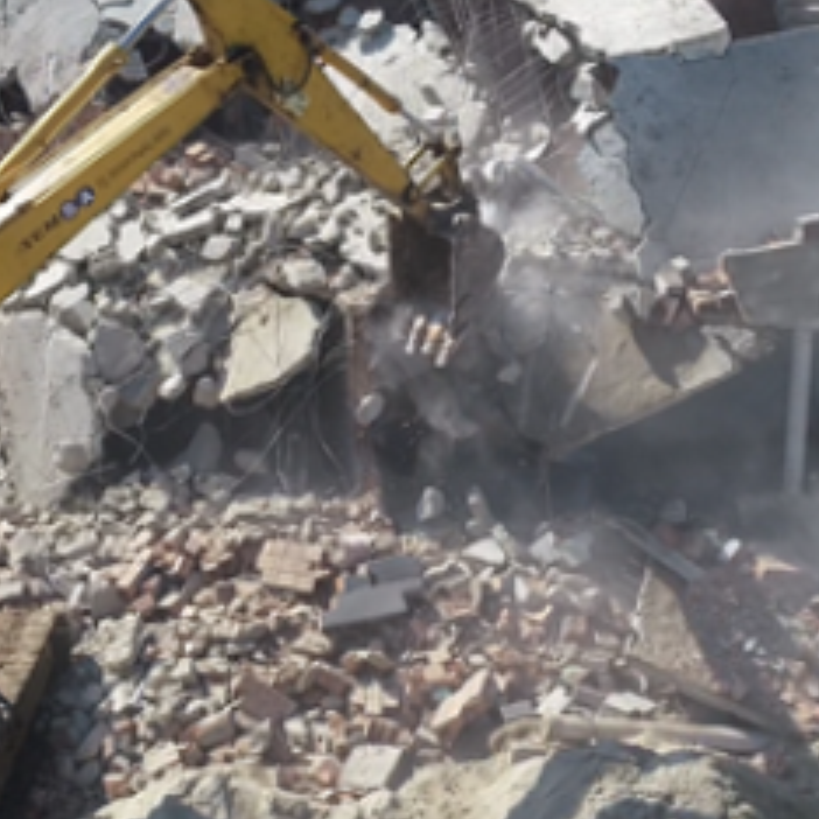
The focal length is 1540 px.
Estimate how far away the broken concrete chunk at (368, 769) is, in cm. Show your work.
Opposite edges: (340, 769), (402, 769)
Real size ≈ 34.5 cm
Size in the image = 402 - 340 = 62 px
Distance from the camera = focal length * real size / size in the image = 1540 * 34.5 / 62 = 856.9 cm
